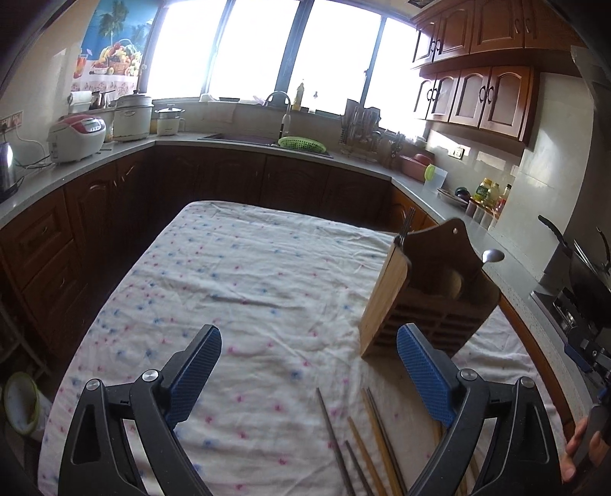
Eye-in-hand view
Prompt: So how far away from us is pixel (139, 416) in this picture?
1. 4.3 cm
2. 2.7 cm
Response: 1

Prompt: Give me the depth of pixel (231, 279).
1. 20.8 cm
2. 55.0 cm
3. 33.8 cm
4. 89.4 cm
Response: 3

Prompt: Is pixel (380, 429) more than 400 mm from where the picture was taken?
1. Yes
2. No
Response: 2

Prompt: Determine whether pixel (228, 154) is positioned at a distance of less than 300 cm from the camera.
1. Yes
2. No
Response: 1

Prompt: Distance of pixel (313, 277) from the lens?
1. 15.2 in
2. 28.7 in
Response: 1

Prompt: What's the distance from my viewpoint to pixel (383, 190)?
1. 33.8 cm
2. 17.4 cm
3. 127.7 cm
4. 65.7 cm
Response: 3

